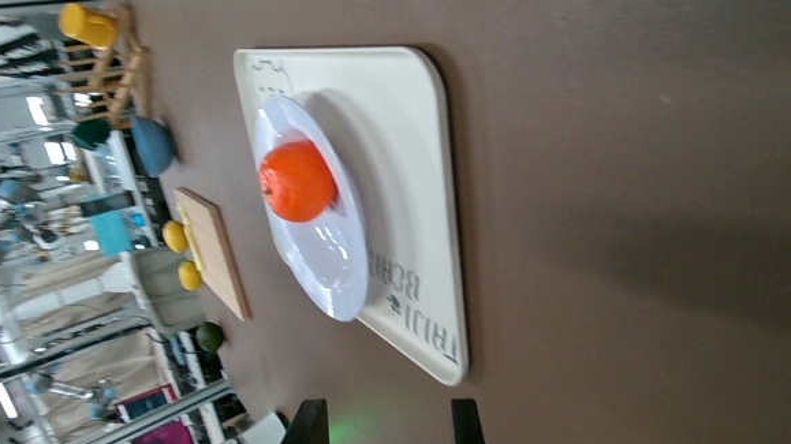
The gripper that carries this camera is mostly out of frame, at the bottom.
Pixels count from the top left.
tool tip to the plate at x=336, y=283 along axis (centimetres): 37.9
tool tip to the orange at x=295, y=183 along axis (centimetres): 31.7
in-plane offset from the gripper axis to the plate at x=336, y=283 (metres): left: 0.074, down: 0.037
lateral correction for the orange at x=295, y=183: left
